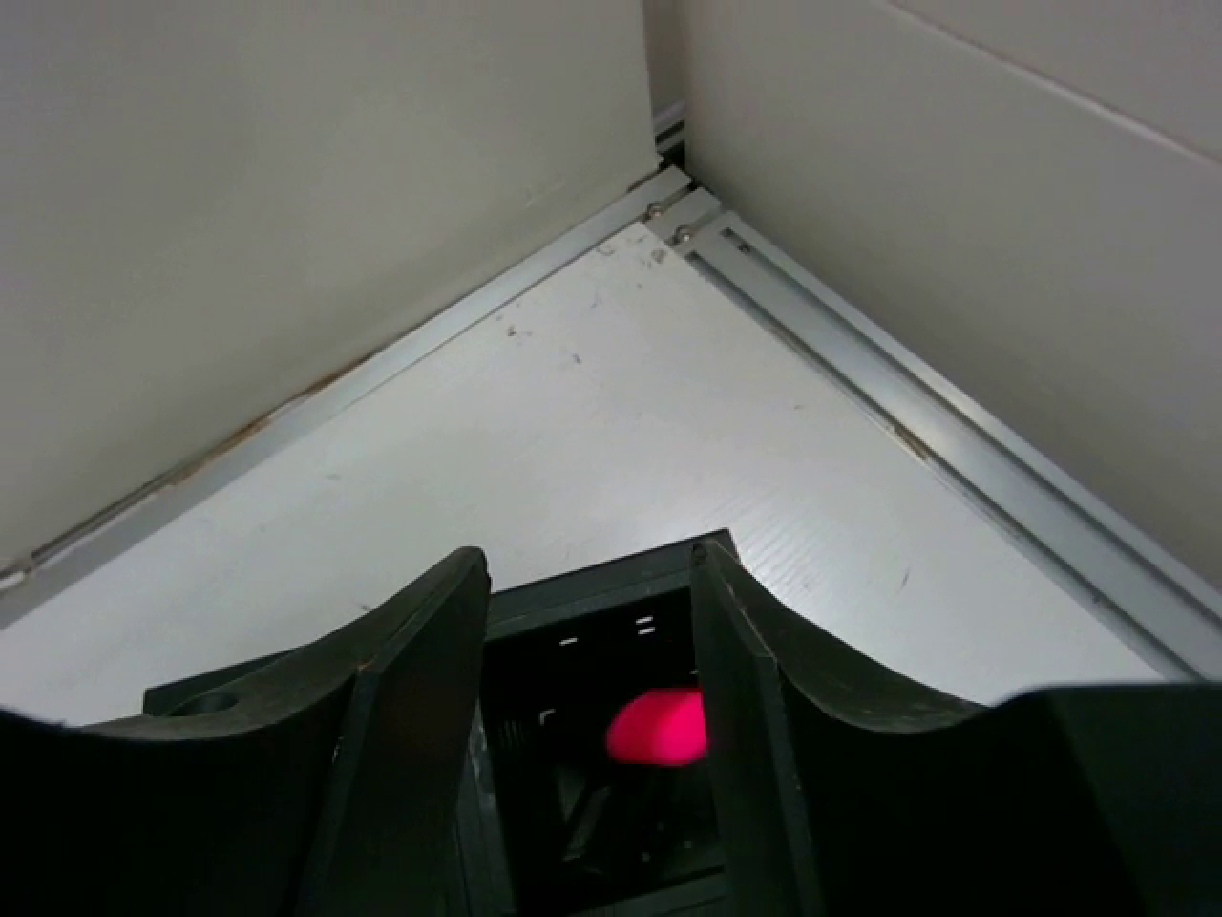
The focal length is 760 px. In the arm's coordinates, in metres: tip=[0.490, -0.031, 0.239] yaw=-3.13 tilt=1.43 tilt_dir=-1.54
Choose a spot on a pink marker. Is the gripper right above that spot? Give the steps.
Pink marker: at (655, 730)
Where the gripper would land: (641, 694)
Offset right in the image ≈ 0.005 m
Offset up in the image ≈ -0.013 m
Image right, in the arm's axes = (cos(yaw), sin(yaw)) = (cos(-3.13), sin(-3.13)) = (-1.000, -0.012)
Image up, in the arm's axes = (-sin(yaw), cos(yaw)) = (0.012, -1.000)
Move = offset right × image right + offset up × image up = 0.005 × (-1.000, -0.012) + (-0.013) × (0.012, -1.000) = (-0.005, 0.013) m
New position = tip + move = (0.490, -0.031) + (-0.005, 0.013) = (0.485, -0.018) m
Length of the move = √((-0.005)² + 0.013²) = 0.014 m
Lined up (within 0.02 m)? 0.014 < 0.02, so yes
